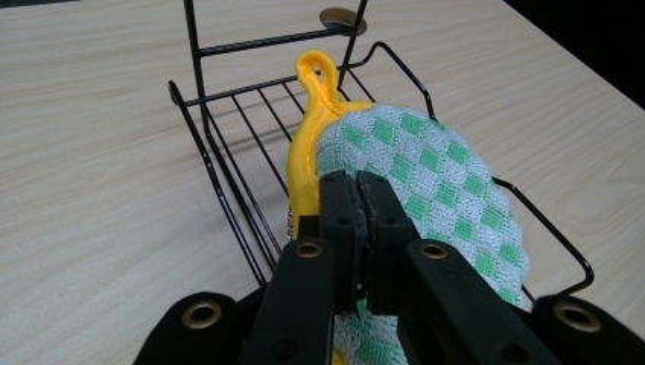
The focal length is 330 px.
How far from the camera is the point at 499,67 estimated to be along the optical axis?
336mm

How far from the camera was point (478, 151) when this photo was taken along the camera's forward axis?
0.865ft

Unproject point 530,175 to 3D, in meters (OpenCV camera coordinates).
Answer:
(0.165, -0.006, 0.261)

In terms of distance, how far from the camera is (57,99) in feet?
0.713

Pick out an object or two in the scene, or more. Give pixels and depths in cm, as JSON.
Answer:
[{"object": "pot holder", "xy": [426, 166], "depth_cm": 15.2}]

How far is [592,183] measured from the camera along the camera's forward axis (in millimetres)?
270

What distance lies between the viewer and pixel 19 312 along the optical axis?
152 millimetres

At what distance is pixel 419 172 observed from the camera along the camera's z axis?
0.489 feet

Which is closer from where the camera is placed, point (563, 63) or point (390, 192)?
point (390, 192)

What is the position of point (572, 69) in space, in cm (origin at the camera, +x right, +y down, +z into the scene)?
(27.8, -12.6, 36.4)

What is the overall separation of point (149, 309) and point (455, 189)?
6.26 inches

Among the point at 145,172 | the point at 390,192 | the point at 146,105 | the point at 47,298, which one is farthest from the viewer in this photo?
the point at 146,105

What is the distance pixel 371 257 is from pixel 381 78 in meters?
0.238

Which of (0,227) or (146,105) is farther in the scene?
(146,105)

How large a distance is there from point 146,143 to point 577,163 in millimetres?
337

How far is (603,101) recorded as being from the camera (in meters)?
0.341

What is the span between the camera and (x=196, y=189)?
7.95 inches

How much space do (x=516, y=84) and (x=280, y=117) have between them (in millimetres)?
243
